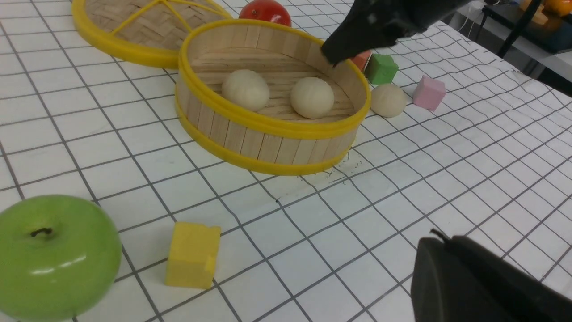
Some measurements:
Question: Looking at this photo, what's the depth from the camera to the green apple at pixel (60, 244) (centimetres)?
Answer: 23.6

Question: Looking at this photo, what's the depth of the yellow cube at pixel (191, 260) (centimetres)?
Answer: 28.8

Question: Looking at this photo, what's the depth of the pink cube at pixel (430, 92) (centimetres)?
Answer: 60.5

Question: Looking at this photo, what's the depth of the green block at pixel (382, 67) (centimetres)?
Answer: 62.1

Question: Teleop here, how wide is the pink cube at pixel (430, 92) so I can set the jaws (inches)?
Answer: 1.7

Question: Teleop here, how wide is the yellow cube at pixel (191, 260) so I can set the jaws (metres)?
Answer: 0.033

